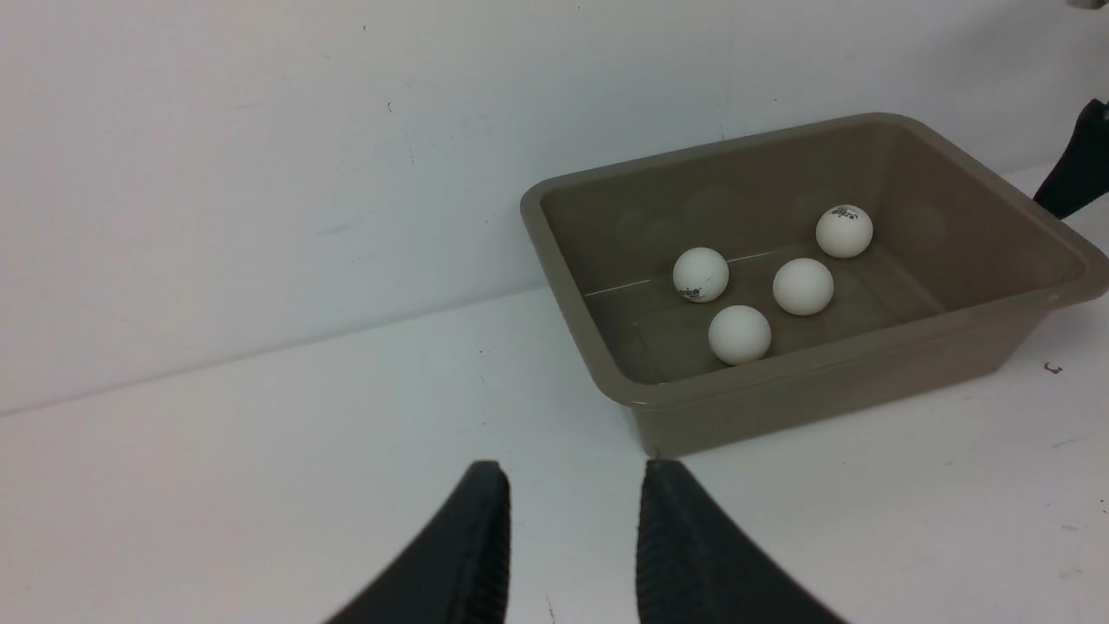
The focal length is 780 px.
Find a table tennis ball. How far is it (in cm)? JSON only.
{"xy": [845, 228], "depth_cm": 57.9}
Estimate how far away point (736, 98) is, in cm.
55.2
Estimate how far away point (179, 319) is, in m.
0.531
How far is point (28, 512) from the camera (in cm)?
47.0
